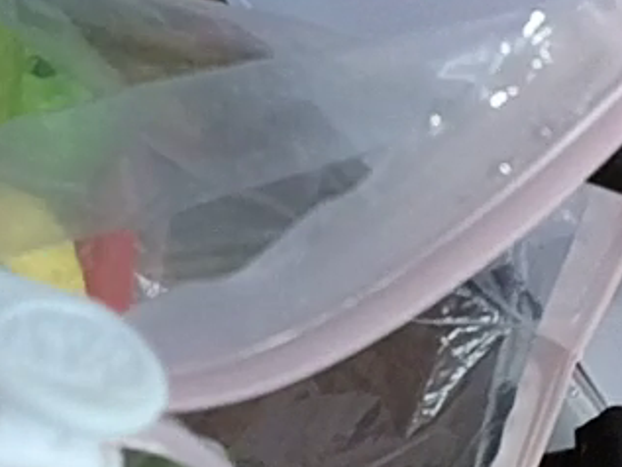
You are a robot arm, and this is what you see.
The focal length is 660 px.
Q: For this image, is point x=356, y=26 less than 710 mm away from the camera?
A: Yes.
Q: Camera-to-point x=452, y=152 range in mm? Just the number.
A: 97
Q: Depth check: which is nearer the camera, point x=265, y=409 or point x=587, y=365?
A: point x=265, y=409
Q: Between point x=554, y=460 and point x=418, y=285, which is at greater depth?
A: point x=554, y=460
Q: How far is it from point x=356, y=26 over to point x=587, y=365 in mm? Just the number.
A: 433
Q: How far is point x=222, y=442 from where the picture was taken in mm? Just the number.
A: 323
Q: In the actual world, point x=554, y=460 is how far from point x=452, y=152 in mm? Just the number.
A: 417
